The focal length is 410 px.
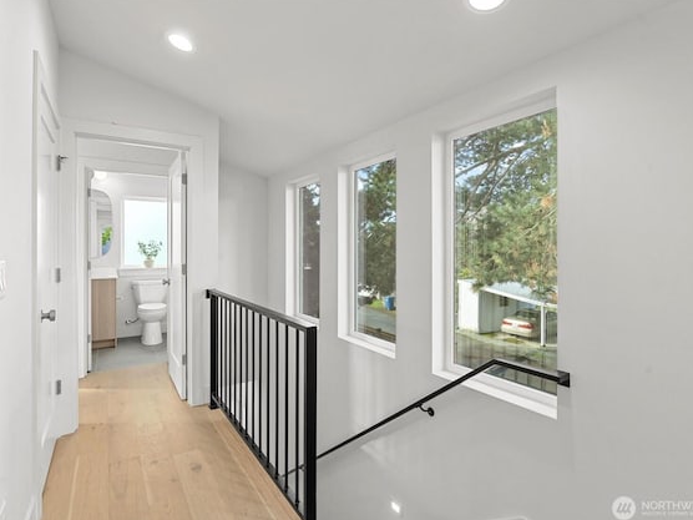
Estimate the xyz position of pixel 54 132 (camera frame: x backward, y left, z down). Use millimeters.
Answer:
(-2374, 1768, -768)

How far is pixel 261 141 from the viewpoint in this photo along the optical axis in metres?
3.77

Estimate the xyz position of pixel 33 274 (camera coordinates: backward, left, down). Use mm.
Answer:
(-1712, 1371, 65)

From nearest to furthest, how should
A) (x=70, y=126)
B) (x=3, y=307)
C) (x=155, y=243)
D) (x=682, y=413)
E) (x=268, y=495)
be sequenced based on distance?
(x=3, y=307), (x=682, y=413), (x=268, y=495), (x=70, y=126), (x=155, y=243)

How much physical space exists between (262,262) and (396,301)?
2415mm

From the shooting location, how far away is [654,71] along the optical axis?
1.57 metres

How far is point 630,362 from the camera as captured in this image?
5.43 ft

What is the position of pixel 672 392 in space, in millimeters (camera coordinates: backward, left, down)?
(-1543, -1187, 483)

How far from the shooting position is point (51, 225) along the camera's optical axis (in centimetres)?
240

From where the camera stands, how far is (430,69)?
7.11 ft

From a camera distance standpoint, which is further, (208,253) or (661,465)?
(208,253)

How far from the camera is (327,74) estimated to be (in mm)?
2437

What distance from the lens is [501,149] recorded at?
2329 millimetres

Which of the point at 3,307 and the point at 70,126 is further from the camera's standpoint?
the point at 70,126

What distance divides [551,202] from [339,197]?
184 cm

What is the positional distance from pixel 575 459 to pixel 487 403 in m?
0.47

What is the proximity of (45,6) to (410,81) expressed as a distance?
1.95 m

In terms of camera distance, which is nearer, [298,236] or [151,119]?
[151,119]

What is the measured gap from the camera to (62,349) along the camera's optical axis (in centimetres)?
262

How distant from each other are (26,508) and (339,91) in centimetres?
261

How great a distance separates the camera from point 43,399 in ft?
6.74

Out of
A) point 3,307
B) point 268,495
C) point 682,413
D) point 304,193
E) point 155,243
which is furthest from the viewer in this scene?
point 155,243

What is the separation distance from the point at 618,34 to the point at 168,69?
2507mm
